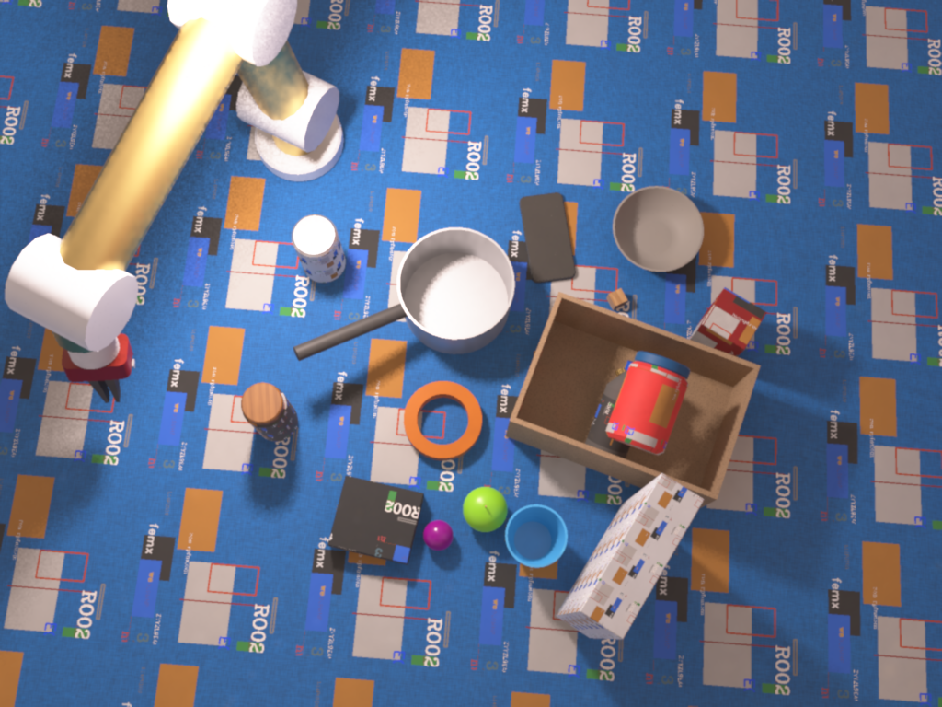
Is it point (115, 266) or the pot @ (442, 295) that's closer to the camera?
point (115, 266)

Does the cup @ (536, 536) fall at a range of less than 90 centimetres from the camera?
no

Between the cup @ (536, 536) and the jar @ (269, 411), how far is it? (in centimetres) A rough figure will do. Say it as you would aloud.
forty-two centimetres

Along the viewing direction, how far away is the box @ (376, 519)? (in centimetres) A rough figure will do. Say it as you would aloud.
one hundred fifty-one centimetres

